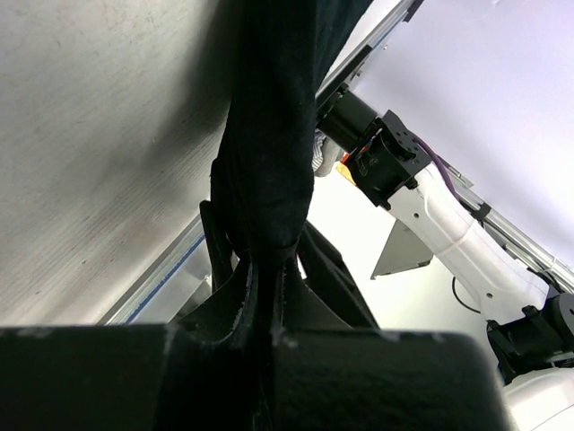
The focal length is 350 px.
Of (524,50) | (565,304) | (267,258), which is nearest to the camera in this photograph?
(267,258)

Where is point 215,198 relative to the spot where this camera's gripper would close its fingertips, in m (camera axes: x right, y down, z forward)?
(-0.028, -0.027, 0.019)

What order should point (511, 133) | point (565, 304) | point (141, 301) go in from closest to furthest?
point (141, 301) < point (565, 304) < point (511, 133)

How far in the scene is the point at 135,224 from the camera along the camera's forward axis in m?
0.167

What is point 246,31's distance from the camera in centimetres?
11.0

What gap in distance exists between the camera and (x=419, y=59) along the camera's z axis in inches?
25.87

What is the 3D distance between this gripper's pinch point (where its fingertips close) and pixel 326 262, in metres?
0.031

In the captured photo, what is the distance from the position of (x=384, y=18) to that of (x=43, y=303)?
44.8 centimetres

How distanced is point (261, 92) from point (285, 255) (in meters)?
0.056

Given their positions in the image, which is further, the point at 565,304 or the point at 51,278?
the point at 565,304

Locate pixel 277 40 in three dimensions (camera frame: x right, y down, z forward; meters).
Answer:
(-0.002, -0.054, 0.105)

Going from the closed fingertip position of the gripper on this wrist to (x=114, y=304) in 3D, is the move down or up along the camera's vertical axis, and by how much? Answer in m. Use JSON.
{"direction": "down", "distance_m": 0.043}

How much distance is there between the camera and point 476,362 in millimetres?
31

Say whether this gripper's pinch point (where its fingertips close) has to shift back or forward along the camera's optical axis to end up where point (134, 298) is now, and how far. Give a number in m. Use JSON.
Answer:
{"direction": "forward", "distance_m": 0.138}

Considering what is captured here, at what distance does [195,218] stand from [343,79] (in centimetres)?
26.0

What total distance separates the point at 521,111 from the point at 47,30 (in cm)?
73.7

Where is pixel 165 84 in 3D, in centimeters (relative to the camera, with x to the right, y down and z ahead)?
(-3.6, -4.0, 10.5)

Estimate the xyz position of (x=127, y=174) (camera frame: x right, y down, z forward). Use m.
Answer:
(-0.056, -0.016, 0.124)

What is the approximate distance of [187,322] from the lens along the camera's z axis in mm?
77

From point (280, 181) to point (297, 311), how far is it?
0.171 feet

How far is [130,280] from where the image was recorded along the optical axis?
0.755 ft

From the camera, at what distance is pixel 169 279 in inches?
14.20

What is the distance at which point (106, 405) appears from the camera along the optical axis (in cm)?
2.9

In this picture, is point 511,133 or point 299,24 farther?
point 511,133

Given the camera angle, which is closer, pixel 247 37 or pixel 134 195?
pixel 247 37

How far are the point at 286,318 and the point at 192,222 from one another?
219 mm

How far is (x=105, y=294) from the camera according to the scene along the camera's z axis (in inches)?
7.89
